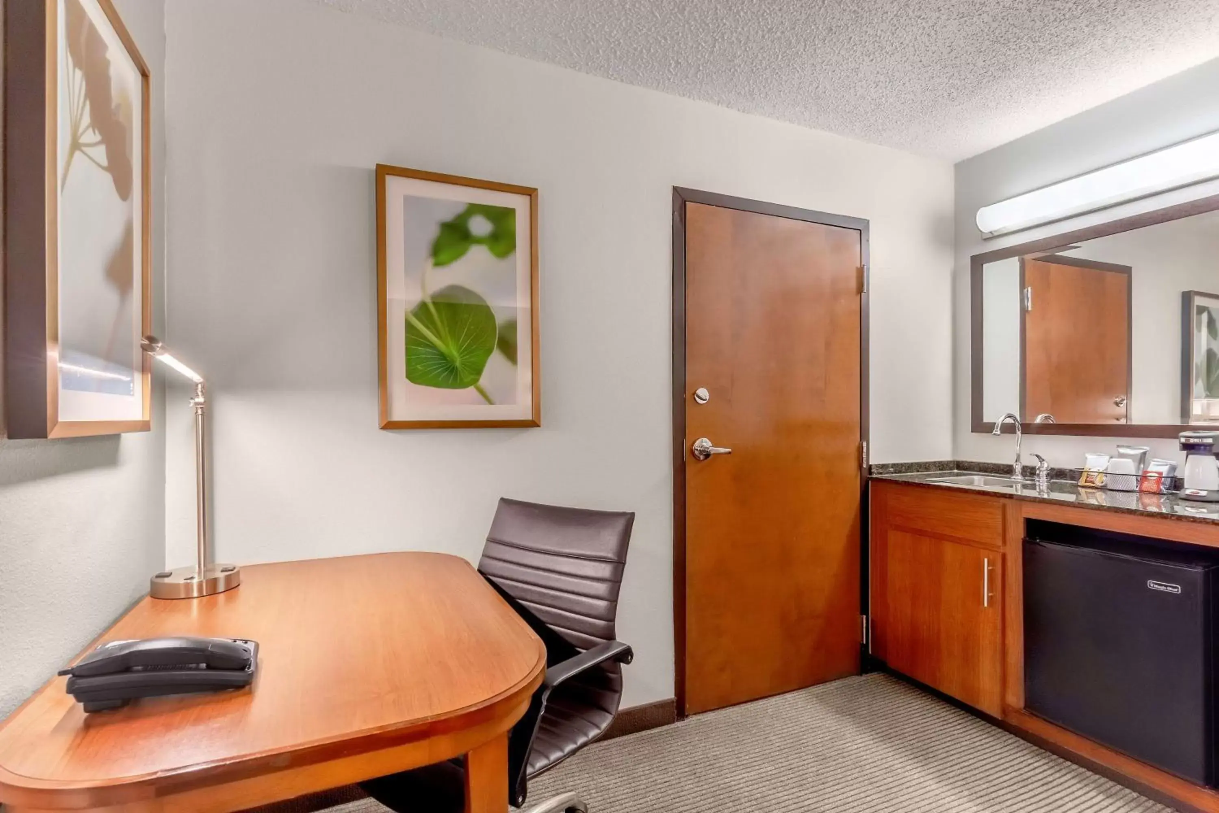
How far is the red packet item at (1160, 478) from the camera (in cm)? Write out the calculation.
Opposite edges: (1140, 476), (1176, 476)
True size parallel to the image plane ~ 13.2 cm
Size in pixels = 1176 - 1140 = 36 px
Focal length ~ 610 px
Depth = focal length * true size / size in pixels = 610 * 13.2 / 36 = 223.7 cm
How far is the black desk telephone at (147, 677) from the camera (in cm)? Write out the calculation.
Opposite edges: (66, 683), (258, 652)
True size parallel to the image plane ~ 26.8 cm
Size in pixels = sqrt((258 - 66)**2 + (683 - 652)**2) = 194 px
Depth = focal length * true size / size in pixels = 610 * 26.8 / 194 = 84.3 cm
